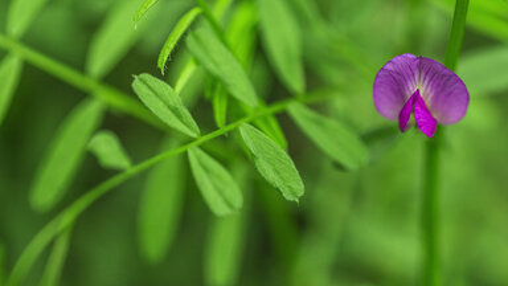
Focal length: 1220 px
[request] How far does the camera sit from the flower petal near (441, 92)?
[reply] 19.9 cm
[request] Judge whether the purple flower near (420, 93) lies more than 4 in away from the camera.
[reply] yes
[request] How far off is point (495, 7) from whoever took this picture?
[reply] 25.4 cm
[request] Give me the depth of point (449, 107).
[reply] 20.2 cm
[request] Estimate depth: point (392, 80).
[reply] 20.1 cm
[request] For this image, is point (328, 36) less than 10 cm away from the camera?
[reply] no
